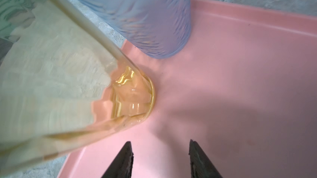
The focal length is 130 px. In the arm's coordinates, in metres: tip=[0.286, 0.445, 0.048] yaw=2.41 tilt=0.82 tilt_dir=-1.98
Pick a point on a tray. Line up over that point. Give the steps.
Tray: at (247, 82)
Spot straight below the gripper: (168, 141)
Error right in the image ≈ 0.076 m
Error up in the image ≈ 0.051 m
Image right, in the arm's axes = (cos(yaw), sin(yaw)) = (cos(2.41), sin(2.41)) = (-0.744, 0.668)
Image up, in the arm's axes = (-sin(yaw), cos(yaw)) = (-0.668, -0.744)
Move = error right × image right + error up × image up = 0.076 × (-0.744, 0.668) + 0.051 × (-0.668, -0.744) = (-0.091, 0.013) m
New position = tip + move = (0.286, 0.445) + (-0.091, 0.013) = (0.195, 0.458) m
Distance to move = √((-0.091)² + 0.013²) = 0.092 m
Lined up before the move (within 0.02 m)? 0.092 ≥ 0.02, so no
